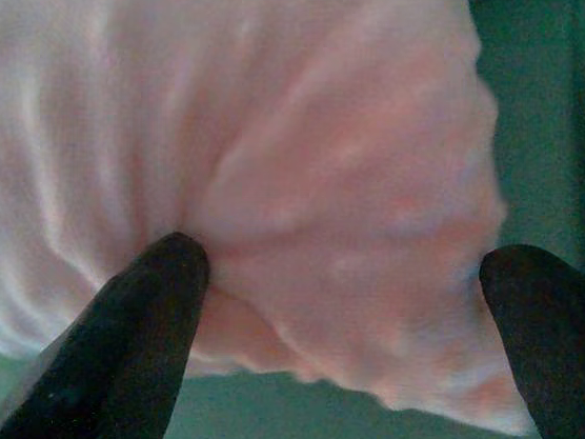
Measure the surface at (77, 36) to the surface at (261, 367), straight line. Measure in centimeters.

8.5cm

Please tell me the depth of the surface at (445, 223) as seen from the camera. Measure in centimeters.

9.4cm

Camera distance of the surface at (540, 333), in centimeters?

7.6cm

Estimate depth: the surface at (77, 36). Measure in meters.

0.087m

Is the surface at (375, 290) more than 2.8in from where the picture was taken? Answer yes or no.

yes

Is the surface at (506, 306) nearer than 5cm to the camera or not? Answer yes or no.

no

